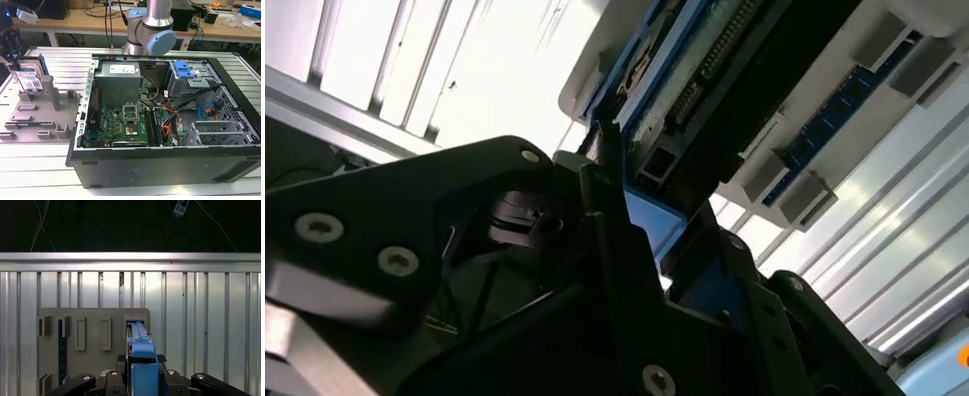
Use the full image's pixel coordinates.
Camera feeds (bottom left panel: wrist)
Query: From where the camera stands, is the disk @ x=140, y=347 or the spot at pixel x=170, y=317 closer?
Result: disk @ x=140, y=347
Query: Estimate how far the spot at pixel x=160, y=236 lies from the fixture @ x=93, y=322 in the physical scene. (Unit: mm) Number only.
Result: 1009
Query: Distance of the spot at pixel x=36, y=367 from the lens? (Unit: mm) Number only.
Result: 308
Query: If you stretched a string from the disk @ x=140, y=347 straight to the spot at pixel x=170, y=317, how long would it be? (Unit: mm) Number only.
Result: 193
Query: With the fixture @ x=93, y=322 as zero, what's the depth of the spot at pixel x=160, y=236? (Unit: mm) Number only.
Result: 837
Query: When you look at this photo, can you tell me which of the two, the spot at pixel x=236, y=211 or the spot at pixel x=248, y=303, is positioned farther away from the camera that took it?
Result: spot at pixel x=236, y=211
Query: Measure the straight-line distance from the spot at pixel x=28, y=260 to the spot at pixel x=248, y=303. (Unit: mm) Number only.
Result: 430
